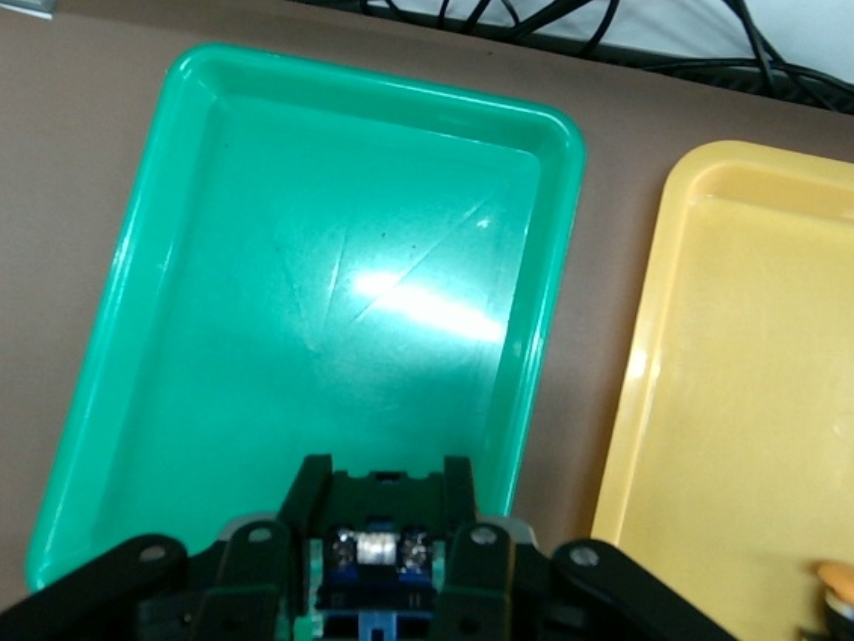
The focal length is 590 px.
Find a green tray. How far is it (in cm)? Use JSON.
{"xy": [339, 256], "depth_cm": 35.1}
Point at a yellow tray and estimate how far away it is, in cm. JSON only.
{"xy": [759, 451], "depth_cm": 32.3}
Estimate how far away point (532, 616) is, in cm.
10.6
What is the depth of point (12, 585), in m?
0.342
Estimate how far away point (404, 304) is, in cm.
34.5
